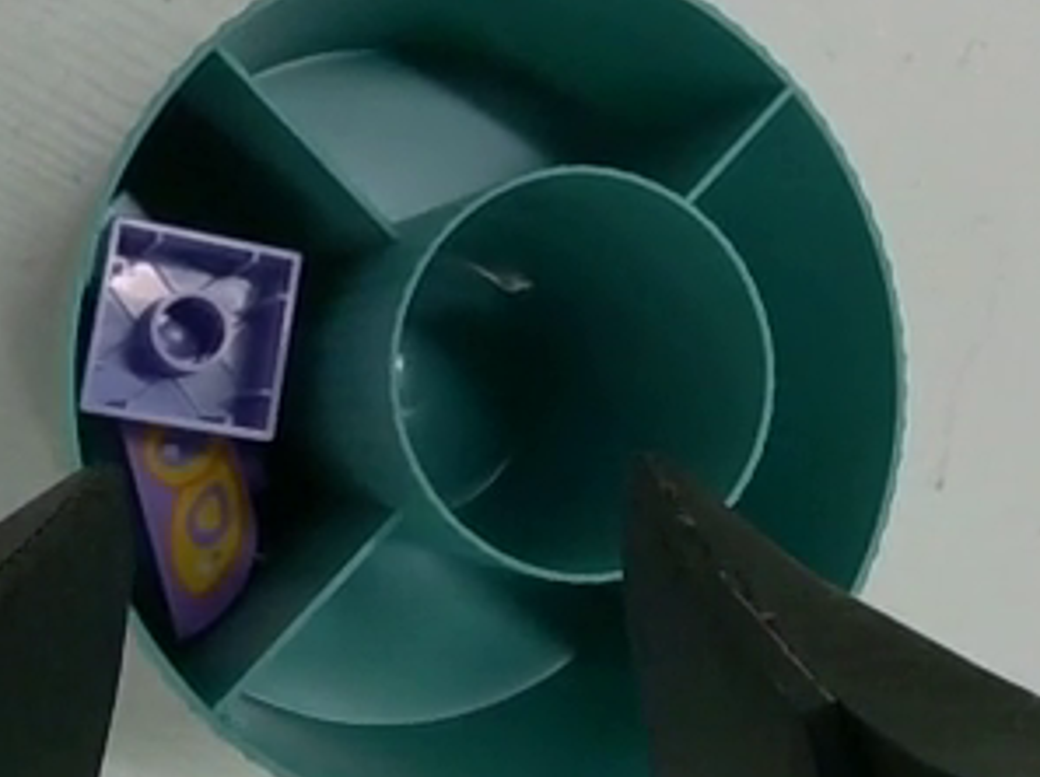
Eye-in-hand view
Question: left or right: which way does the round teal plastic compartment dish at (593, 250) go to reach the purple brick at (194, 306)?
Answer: left

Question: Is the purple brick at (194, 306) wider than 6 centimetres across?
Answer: no

